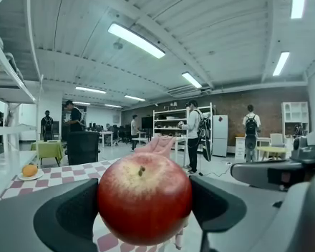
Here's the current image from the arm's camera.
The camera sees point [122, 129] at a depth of 607 cm.
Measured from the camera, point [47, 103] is 326 cm away.
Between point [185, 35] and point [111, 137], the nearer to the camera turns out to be point [185, 35].
